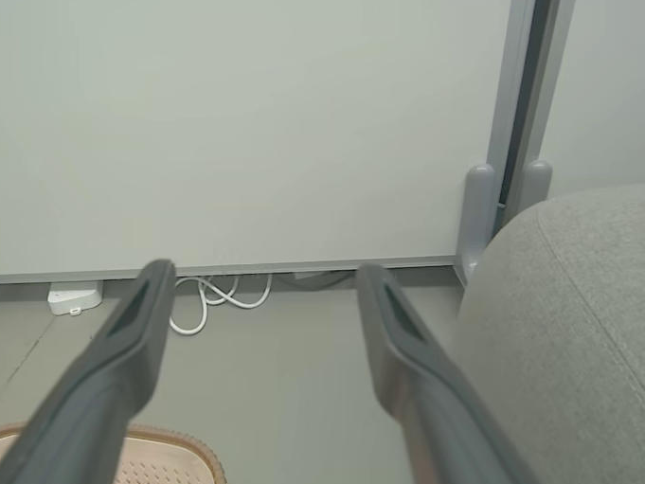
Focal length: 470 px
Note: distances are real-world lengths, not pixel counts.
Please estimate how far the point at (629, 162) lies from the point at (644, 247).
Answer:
Approx. 18.0 inches
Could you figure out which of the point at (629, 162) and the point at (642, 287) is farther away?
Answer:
The point at (629, 162)
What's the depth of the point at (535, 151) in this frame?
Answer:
Approx. 27.6 inches
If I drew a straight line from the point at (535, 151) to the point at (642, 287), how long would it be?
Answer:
Approx. 17.3 inches
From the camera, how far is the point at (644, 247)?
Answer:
Approx. 13.1 inches
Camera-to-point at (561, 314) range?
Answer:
Approx. 12.8 inches
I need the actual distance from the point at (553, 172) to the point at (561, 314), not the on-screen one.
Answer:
Approx. 18.2 inches
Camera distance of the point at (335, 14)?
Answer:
Approx. 23.2 inches
